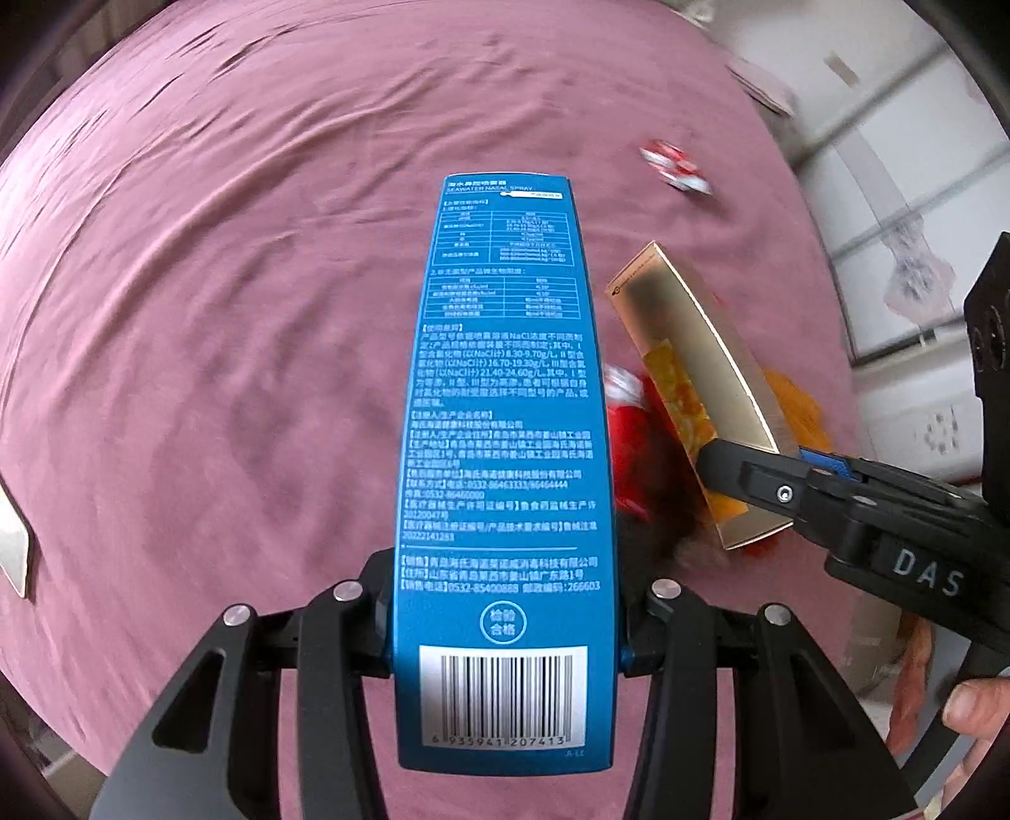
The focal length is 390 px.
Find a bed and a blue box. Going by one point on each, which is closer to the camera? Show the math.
Bed: at (221, 283), depth ≈ 20.4 cm
Blue box: at (506, 467), depth ≈ 8.0 cm
Comparison: 8.0 < 20.4
Closer: blue box
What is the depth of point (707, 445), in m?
0.127
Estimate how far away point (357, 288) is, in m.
0.232
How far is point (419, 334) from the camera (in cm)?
9.3
